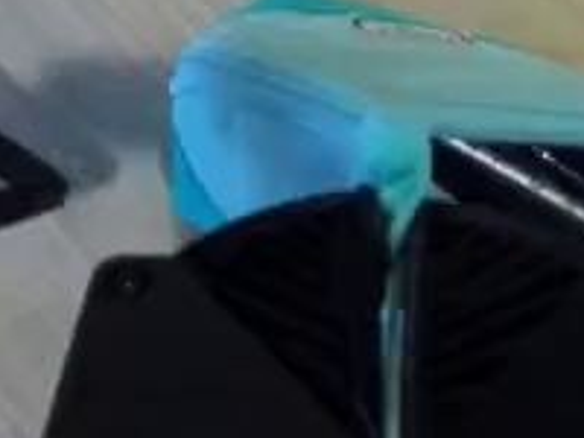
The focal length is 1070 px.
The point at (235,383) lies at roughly 13 centimetres from the camera.
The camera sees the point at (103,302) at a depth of 15 centimetres.
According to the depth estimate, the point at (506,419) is 13 centimetres from the camera.
